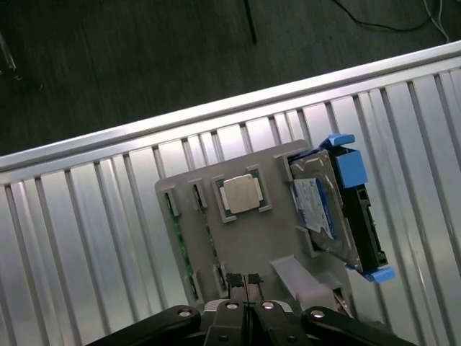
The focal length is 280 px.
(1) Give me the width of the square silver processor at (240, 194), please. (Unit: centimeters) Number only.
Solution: 4.9
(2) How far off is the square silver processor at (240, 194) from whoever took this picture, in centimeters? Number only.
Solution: 35.4
